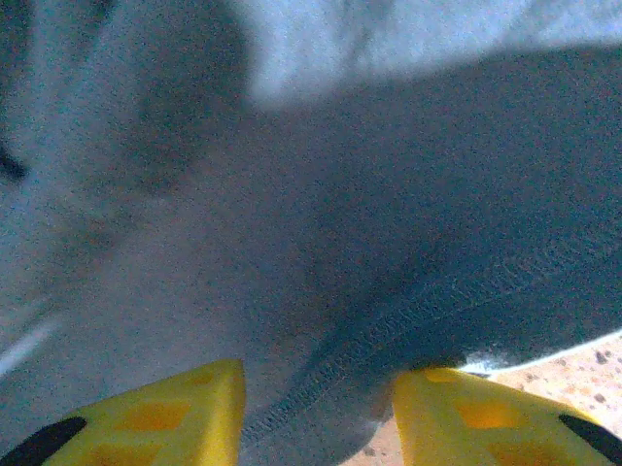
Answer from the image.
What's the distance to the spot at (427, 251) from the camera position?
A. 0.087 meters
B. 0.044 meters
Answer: A
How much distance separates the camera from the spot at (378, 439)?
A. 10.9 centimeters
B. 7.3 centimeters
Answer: A
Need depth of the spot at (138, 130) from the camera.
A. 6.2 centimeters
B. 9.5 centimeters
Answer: B
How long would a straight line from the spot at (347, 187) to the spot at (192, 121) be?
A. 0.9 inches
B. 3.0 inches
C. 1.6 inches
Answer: C
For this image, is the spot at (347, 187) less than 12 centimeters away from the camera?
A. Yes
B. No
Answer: A
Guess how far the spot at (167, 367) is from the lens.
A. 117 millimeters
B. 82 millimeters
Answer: A
